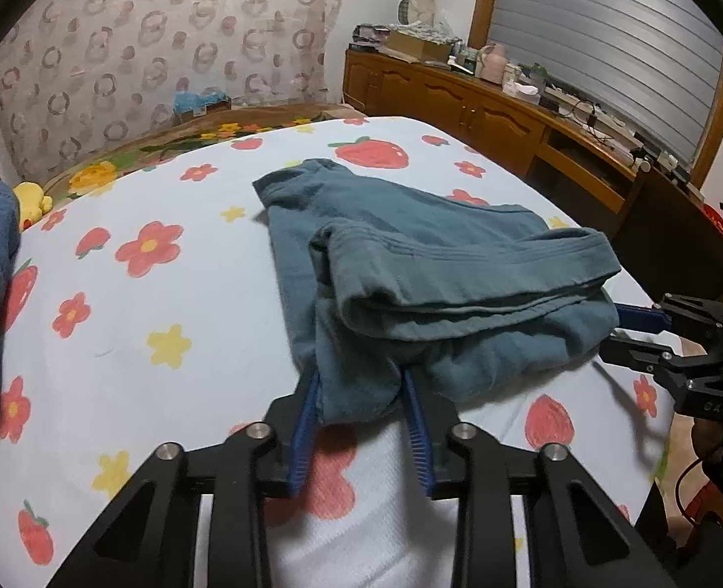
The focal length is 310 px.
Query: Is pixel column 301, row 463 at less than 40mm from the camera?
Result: no
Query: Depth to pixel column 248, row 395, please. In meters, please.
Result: around 0.124m
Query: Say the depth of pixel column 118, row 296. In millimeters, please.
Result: around 145mm
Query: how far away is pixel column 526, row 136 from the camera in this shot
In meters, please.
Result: around 1.031m
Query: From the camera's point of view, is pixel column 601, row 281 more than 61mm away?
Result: yes
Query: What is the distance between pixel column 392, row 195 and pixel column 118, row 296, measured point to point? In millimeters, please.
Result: around 188mm
